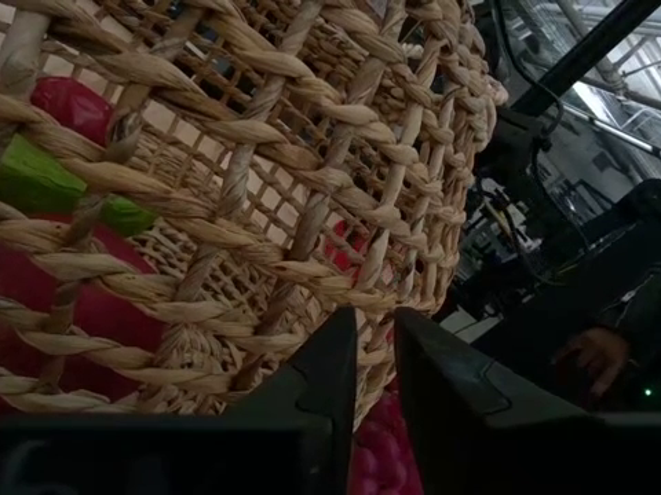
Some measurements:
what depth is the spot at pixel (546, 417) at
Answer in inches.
Roughly 2.2 inches from the viewpoint.
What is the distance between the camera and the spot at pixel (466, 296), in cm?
98.4 centimetres or so.
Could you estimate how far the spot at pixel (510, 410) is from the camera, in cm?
5.8 centimetres, roughly.
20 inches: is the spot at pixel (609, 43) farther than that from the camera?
yes
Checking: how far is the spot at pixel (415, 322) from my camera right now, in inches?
Somewhere near 3.7 inches.
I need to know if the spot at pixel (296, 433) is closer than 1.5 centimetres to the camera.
no
